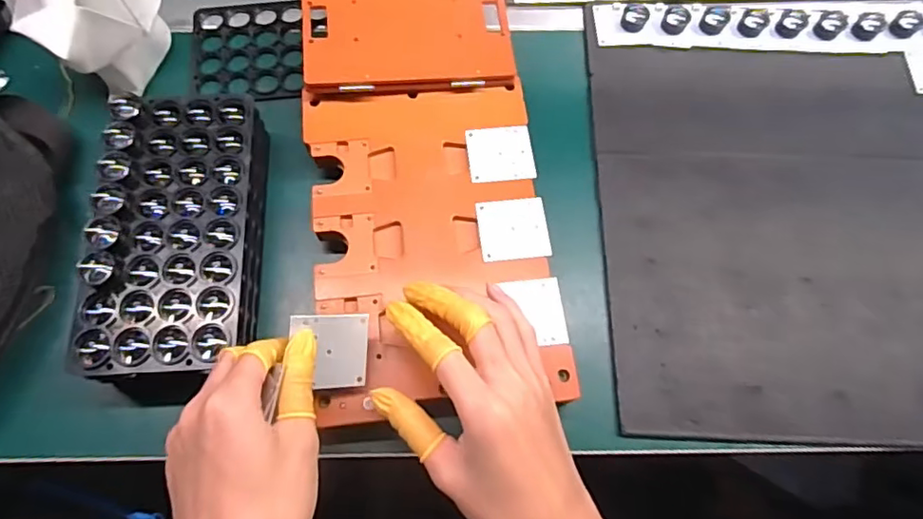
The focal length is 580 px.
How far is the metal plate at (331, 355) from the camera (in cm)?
34.5
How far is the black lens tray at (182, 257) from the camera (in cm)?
40.0
